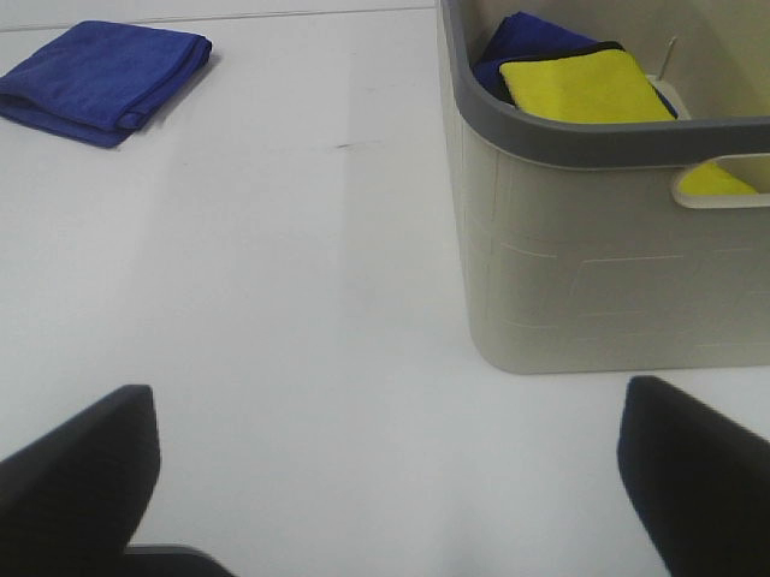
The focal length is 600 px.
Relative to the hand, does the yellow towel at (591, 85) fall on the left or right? My answer: right.
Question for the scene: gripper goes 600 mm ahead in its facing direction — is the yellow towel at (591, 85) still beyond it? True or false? false
